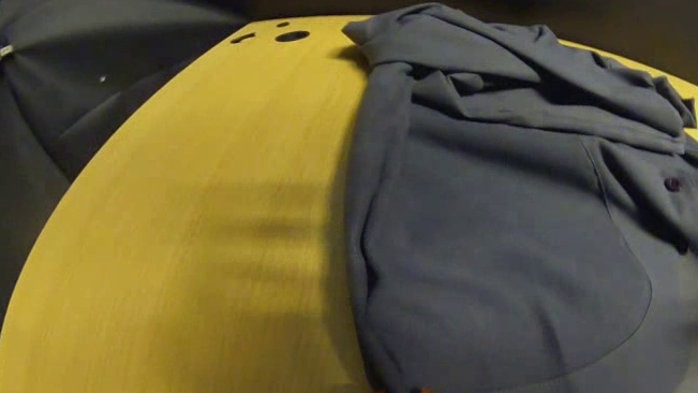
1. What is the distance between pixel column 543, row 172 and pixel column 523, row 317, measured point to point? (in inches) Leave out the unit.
4.9
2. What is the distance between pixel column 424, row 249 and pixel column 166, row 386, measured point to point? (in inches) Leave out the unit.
6.8
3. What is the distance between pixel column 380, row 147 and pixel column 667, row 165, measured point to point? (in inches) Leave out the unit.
10.0
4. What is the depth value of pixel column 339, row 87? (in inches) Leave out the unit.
13.6
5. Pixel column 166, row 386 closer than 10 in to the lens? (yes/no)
Yes
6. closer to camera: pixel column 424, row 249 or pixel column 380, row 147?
pixel column 424, row 249
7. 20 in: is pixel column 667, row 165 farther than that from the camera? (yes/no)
No
